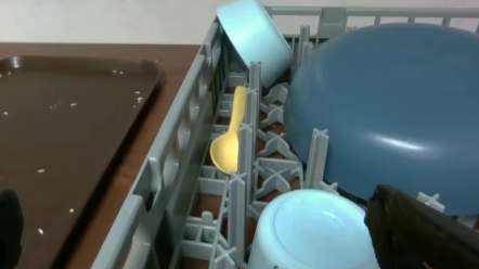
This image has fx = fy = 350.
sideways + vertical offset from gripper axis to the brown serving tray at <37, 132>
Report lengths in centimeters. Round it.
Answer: Left by 18 cm, then down by 15 cm.
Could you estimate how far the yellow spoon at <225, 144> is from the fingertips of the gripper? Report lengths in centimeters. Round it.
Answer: 24 cm.
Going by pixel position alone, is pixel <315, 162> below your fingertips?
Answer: No.
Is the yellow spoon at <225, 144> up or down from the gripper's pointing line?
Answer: Down.
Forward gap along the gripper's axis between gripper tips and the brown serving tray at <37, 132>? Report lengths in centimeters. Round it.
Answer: 29 cm.
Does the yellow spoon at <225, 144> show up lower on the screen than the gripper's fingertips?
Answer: No.
